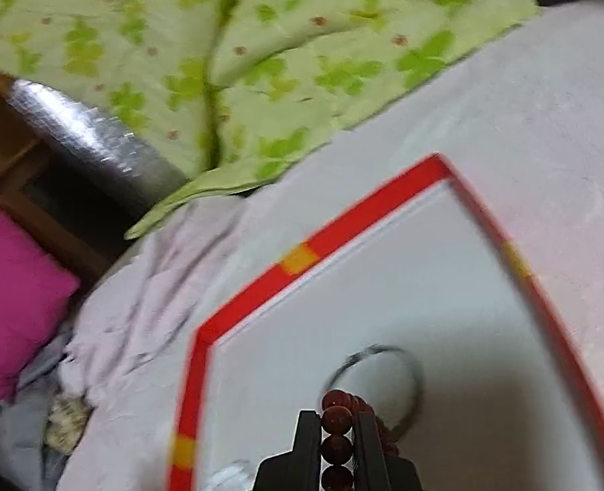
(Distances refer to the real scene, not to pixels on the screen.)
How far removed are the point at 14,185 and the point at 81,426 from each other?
618 millimetres

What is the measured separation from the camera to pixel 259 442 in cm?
25.0

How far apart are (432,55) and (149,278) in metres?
0.490

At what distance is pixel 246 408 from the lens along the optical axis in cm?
28.3

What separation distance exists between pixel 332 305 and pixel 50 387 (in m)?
0.684

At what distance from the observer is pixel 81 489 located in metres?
0.448

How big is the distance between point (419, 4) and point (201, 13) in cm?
39.3

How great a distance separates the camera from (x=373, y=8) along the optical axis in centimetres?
59.0

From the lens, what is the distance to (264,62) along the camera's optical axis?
27.49 inches

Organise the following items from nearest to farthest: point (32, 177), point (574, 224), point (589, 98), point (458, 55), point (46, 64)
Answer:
point (574, 224)
point (589, 98)
point (458, 55)
point (46, 64)
point (32, 177)

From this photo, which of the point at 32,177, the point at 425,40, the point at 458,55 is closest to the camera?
the point at 458,55

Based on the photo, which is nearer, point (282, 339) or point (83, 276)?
point (282, 339)

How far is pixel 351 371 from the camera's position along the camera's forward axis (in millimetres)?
235

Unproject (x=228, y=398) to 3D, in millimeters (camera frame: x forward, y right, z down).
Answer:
(309, -61, 122)

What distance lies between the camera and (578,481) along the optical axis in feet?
0.364

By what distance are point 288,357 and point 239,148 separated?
0.549 meters

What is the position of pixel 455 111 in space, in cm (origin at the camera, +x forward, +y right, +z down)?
(37.3, 14.8, -13.8)

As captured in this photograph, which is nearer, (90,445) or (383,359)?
(383,359)

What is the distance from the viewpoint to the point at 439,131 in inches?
14.46

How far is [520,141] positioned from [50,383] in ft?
2.809

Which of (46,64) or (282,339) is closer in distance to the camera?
(282,339)

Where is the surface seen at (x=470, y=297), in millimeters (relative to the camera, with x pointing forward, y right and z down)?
(210, 93, 27)

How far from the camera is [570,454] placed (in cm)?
12.1
